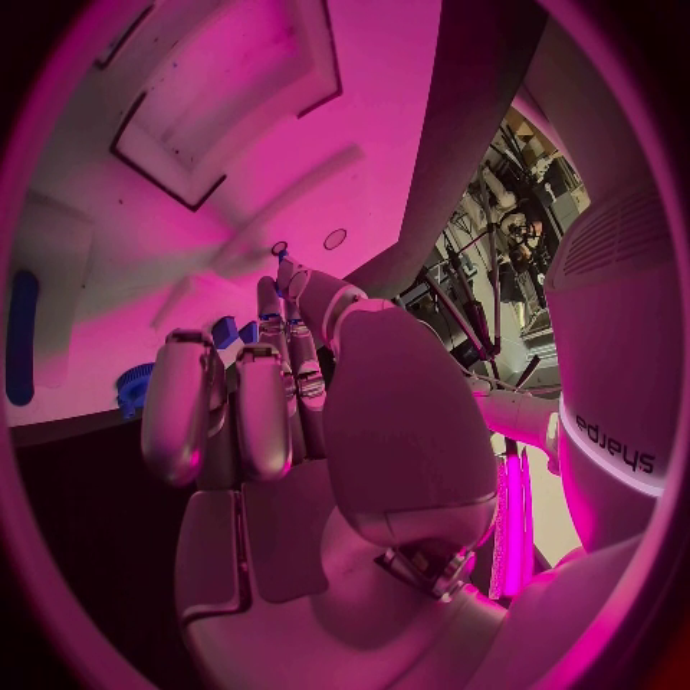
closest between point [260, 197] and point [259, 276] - Point [260, 197].
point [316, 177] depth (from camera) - 95 mm.
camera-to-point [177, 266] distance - 88 mm.
